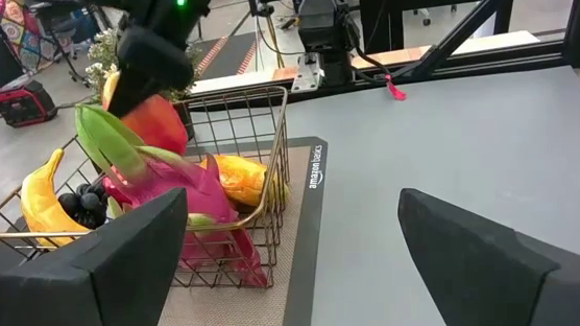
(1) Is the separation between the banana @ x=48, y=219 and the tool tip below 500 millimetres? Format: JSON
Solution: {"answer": true}
